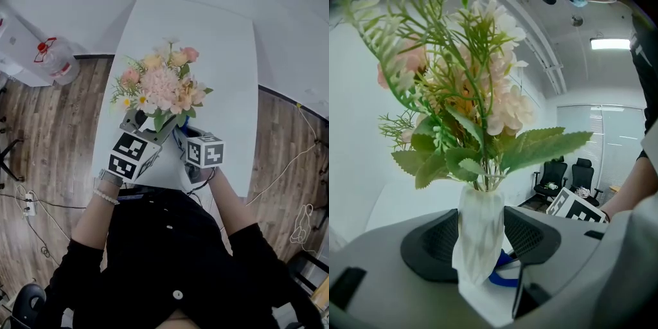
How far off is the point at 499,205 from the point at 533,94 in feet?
7.073

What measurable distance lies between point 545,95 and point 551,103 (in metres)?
0.252

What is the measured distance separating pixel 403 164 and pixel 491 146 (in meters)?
0.072

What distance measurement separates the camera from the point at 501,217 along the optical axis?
0.302 feet

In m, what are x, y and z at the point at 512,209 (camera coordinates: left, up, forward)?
(-0.019, -0.042, 0.089)

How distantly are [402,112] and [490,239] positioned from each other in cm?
81.3

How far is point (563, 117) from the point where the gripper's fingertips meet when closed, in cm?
264.0

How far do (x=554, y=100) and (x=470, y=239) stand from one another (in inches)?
113.32

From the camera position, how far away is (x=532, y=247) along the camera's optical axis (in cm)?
5.5

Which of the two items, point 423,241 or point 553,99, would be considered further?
point 553,99

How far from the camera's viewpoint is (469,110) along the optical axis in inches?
2.60

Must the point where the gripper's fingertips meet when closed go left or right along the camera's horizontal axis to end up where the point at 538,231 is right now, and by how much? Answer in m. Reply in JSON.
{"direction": "right", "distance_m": 0.040}

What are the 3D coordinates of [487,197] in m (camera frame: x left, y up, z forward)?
(0.005, -0.031, 0.089)

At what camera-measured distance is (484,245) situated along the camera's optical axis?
8.3cm

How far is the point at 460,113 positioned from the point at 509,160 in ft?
0.163

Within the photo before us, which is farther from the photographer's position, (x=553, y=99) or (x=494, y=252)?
(x=553, y=99)

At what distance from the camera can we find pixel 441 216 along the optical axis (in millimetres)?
65

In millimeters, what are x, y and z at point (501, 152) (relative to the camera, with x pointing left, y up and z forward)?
(-7, 11, 84)

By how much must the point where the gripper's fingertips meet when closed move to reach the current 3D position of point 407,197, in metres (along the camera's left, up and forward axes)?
(0.450, -0.136, 0.275)

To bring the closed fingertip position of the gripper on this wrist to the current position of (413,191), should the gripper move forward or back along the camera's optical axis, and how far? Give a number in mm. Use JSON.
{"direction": "forward", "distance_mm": 353}

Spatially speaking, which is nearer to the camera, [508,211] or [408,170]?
[408,170]

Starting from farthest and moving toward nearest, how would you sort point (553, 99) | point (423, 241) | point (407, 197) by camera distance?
point (553, 99), point (407, 197), point (423, 241)

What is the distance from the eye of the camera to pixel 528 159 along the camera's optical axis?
0.237 feet

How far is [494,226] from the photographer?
0.287 feet

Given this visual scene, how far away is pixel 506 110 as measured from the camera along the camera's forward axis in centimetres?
7.1

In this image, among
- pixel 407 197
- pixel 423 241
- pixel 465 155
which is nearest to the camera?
pixel 423 241

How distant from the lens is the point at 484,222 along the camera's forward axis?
85mm
